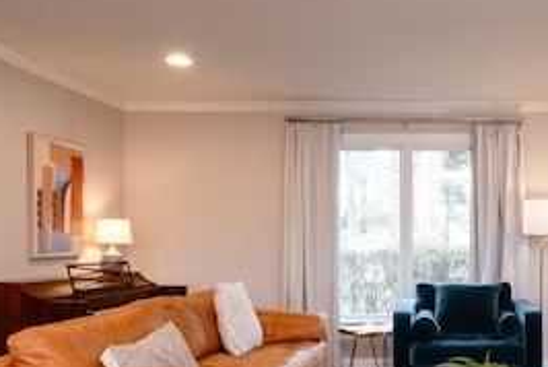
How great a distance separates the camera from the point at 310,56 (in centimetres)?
459

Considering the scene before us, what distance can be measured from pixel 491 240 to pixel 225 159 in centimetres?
250

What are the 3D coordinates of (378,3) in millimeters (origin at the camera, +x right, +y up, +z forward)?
(565, 941, 3545)

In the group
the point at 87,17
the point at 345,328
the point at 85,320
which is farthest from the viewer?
the point at 345,328

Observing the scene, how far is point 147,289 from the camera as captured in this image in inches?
212

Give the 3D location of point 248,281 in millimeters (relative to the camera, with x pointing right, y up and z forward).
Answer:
(-215, -898, 5979)

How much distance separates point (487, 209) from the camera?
5.52 meters

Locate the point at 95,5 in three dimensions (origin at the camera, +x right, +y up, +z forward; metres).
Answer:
(-0.92, 0.93, 3.84)

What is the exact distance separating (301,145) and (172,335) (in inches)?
113

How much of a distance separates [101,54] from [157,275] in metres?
2.19

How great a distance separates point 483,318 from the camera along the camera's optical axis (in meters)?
4.86

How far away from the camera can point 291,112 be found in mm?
6054

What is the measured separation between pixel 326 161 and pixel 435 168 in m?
0.99

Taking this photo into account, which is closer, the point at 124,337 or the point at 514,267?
the point at 124,337

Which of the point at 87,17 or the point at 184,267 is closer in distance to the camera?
the point at 87,17

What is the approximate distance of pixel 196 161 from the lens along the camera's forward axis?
6.19 m

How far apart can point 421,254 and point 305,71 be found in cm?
200

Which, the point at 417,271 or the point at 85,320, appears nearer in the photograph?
the point at 85,320

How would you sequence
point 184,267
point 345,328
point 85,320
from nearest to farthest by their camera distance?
point 85,320 → point 345,328 → point 184,267

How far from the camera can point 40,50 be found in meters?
4.78

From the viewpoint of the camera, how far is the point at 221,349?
14.3 ft

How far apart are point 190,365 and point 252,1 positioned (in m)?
1.91

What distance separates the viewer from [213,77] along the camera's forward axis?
526 cm
